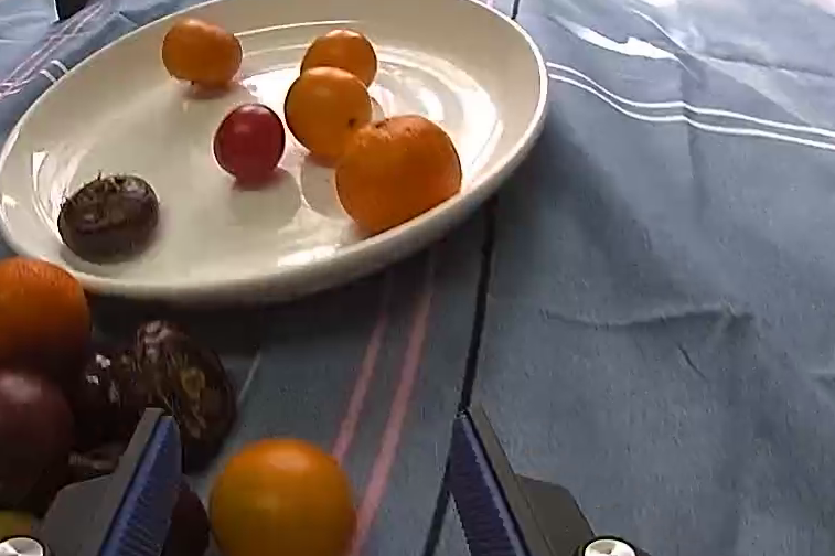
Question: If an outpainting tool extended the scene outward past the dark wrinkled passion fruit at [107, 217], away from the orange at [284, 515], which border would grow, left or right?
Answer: left

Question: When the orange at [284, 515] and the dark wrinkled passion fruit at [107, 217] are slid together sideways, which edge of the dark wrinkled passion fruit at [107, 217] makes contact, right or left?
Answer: right

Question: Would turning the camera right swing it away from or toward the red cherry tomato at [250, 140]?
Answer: away from

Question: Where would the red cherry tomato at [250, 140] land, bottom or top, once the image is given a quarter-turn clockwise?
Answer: top

